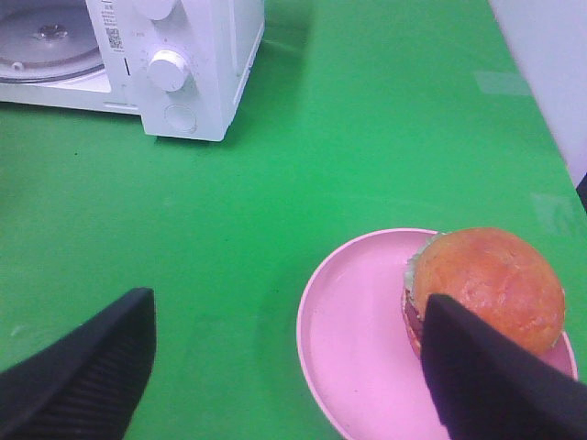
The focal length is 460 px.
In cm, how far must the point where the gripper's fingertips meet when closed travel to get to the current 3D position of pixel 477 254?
21.9

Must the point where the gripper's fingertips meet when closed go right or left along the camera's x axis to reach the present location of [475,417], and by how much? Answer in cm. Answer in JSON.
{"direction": "right", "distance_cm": 3.7}

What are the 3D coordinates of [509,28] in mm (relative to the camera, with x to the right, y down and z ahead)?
(331, -268, 712)

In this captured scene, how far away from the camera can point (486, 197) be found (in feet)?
1.613

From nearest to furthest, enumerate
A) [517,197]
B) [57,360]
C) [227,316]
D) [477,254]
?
[57,360] < [477,254] < [227,316] < [517,197]

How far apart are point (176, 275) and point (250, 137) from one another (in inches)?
7.92

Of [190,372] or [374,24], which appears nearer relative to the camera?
[190,372]

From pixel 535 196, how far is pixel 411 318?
0.770 feet

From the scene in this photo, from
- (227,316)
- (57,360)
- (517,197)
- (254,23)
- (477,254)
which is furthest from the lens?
(254,23)

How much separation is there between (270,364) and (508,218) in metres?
0.285

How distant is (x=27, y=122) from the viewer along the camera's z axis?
55.1 cm

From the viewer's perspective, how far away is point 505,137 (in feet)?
1.830

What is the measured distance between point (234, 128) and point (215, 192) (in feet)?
0.344

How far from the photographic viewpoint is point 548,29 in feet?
1.952

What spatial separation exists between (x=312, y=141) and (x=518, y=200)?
0.234 metres

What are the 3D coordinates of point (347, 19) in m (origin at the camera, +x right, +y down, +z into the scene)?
(0.085, -0.296, 0.742)

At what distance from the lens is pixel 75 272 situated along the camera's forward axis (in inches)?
16.33

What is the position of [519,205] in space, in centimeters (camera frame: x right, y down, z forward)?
(23.7, 0.2, 48.5)

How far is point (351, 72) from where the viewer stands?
25.21 inches

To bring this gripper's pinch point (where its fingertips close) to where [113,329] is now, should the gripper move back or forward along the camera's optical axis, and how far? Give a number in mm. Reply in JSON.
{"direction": "back", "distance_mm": 29}

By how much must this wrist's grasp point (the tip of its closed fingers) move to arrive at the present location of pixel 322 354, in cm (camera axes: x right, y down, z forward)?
(2.2, 8.9, 24.5)

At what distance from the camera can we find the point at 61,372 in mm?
76

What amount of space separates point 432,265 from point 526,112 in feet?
1.222

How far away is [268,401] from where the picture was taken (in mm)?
345

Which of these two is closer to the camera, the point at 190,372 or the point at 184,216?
the point at 190,372

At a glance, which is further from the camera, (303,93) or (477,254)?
(303,93)

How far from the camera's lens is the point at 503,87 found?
62.7 centimetres
